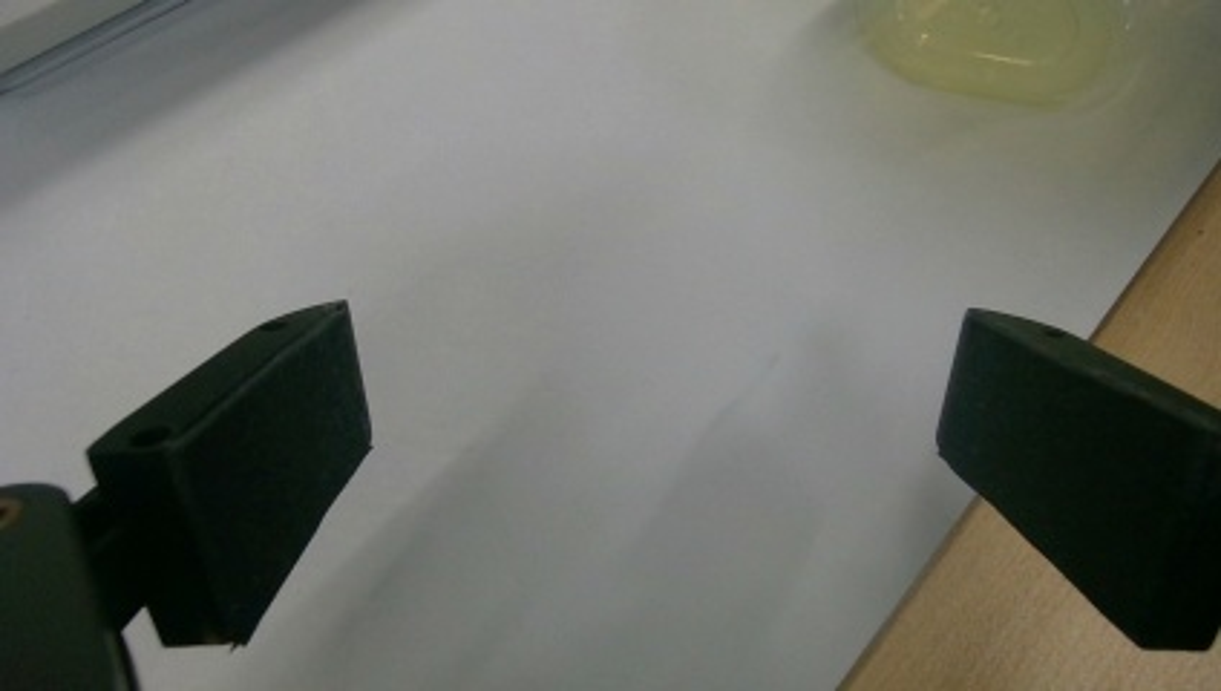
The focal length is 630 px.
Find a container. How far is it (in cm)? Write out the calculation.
Position in the image: (994, 44)
Edge pixels: (873, 53), (1110, 53)
Apparent span = 1110 - 873 = 237 px
True span ≈ 6.7 cm
Depth = focal length × true span / apparent span = 630 × 6.7 / 237 = 17.8 cm
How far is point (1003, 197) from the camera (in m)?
0.154
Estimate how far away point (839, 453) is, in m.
0.125
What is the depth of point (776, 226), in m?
0.150
